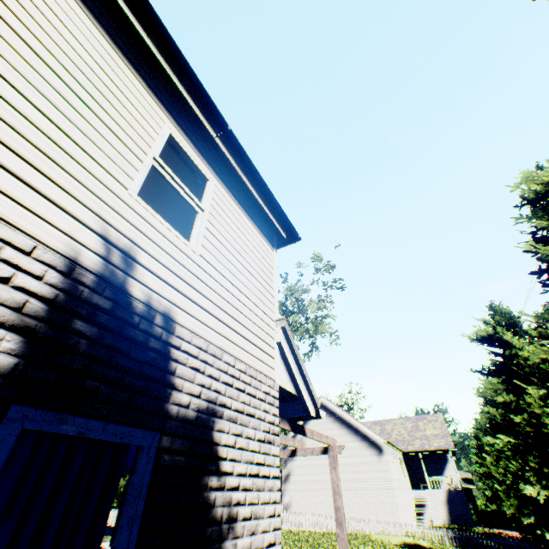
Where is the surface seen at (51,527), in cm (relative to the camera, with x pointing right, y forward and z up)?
(-138, 170, -157)

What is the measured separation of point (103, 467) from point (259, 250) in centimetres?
377

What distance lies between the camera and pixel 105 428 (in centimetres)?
184

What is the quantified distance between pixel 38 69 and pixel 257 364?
3.75 m

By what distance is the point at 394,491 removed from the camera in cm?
2236

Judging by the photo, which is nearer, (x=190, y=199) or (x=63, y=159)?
(x=63, y=159)

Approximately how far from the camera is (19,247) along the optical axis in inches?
68.2

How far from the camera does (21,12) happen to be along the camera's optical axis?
226 centimetres

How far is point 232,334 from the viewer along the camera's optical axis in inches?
139

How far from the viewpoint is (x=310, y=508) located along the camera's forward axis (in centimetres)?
2439

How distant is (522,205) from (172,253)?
8312mm

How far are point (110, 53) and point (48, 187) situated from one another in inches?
84.5

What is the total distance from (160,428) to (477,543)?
26.5 metres

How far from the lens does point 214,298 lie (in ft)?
11.2

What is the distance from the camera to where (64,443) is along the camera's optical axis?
6.22 ft

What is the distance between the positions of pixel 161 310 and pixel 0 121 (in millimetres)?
1756

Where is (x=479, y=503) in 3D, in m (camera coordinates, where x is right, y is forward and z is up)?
(41.53, 55.72, -46.58)

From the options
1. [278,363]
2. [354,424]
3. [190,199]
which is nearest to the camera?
[190,199]

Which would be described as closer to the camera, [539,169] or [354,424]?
[539,169]

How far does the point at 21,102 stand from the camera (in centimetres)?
202

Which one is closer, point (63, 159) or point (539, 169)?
point (63, 159)

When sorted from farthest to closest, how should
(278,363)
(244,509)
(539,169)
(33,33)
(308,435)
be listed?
(539,169)
(308,435)
(278,363)
(244,509)
(33,33)

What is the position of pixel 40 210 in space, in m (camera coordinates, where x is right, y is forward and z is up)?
(-1.63, 1.91, 0.45)
